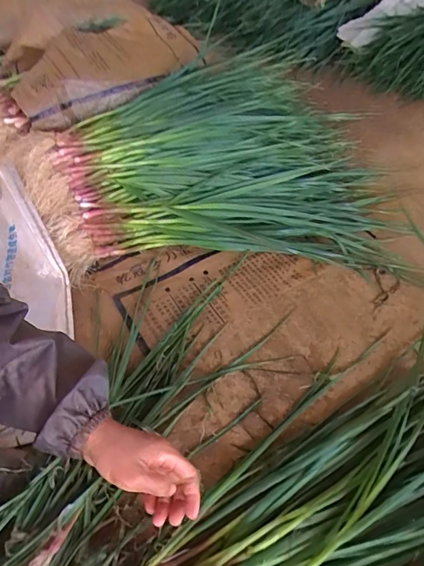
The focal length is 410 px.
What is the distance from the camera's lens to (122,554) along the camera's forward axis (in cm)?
46.7

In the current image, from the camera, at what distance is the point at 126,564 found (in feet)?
1.521

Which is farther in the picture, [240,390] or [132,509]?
[240,390]

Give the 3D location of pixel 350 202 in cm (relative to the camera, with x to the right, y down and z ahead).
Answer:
(29.4, -17.1, 86.5)

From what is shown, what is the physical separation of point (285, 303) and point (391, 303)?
0.597ft

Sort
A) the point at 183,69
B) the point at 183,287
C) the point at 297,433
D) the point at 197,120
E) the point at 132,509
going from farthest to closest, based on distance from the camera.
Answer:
the point at 183,69, the point at 197,120, the point at 183,287, the point at 297,433, the point at 132,509

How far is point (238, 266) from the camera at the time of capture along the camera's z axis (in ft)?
2.566

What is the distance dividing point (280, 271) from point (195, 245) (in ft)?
0.571

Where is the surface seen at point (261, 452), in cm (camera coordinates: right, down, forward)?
(6.6, 22.6, 54.3)

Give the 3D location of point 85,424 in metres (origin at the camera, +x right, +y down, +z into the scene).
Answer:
(-0.124, 0.140, 0.402)

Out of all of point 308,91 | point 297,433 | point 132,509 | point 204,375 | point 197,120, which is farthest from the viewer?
point 308,91

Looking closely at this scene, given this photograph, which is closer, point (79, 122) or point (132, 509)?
point (132, 509)

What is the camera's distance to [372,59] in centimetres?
126.2

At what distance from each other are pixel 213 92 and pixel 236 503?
83.6 centimetres

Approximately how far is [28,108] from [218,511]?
86.7cm

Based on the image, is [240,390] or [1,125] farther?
[1,125]

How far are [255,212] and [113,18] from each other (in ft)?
2.829

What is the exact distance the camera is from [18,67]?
1.094 meters

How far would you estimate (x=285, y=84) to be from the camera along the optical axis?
1.001 meters

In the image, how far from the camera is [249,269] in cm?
77.6

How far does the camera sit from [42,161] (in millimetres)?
788

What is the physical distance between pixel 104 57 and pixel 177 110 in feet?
0.853

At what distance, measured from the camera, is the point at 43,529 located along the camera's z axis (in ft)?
1.518
